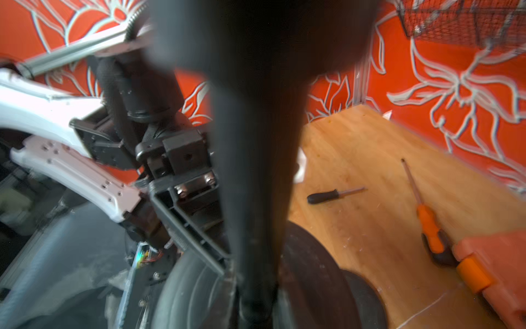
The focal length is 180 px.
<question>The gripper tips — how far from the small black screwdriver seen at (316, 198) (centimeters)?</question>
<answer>39.6</answer>
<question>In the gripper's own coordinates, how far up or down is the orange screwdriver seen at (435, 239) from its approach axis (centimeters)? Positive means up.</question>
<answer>-17.0</answer>
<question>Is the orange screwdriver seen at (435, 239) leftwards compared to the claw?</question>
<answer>No</answer>
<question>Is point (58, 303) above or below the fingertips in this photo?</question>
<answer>Below</answer>
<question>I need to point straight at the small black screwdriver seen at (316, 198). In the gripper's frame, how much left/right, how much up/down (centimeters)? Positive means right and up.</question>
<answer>[14.6, -19.6]</answer>
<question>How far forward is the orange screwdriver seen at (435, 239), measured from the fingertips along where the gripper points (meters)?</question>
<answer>0.170</answer>
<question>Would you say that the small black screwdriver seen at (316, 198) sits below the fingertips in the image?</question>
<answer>No</answer>
